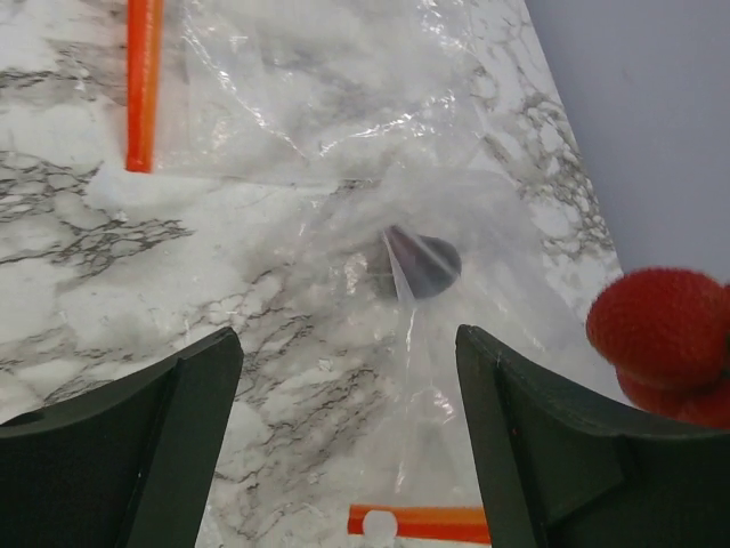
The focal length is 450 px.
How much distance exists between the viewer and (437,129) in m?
0.428

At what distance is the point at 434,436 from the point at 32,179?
294 mm

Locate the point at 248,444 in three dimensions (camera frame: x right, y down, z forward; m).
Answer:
(-0.068, 0.092, 0.249)

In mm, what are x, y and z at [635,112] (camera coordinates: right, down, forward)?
(355, -223, 589)

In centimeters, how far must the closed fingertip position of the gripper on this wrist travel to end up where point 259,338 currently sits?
13.4

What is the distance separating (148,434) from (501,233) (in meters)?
0.411

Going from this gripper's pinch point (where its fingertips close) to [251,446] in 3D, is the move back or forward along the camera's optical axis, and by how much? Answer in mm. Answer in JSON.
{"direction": "forward", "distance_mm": 101}

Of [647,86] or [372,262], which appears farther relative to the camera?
[647,86]

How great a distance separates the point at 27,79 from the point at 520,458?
0.283 meters

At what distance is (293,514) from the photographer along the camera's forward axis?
0.255m

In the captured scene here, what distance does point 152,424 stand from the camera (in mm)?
88

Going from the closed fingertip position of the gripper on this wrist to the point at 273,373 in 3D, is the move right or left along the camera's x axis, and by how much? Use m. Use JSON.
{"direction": "left", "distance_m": 0.050}

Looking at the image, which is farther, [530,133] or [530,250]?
[530,133]

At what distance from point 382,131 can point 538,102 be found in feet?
1.001

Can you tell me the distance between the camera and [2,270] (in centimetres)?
20.2

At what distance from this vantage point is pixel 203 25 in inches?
11.71

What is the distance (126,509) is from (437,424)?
0.931 feet

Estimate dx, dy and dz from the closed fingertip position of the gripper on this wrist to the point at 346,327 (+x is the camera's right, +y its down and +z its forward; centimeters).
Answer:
(-0.9, 1.4, 15.9)

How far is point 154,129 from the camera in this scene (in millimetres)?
247

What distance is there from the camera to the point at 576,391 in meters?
0.090

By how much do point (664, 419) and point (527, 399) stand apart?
23 mm

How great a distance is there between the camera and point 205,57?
0.293 metres

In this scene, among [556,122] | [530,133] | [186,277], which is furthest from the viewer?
[556,122]

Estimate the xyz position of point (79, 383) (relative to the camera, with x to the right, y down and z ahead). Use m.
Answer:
(-0.137, 0.049, 0.209)

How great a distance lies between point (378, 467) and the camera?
0.974ft

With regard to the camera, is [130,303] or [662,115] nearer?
[130,303]

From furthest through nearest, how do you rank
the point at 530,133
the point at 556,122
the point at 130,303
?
1. the point at 556,122
2. the point at 530,133
3. the point at 130,303
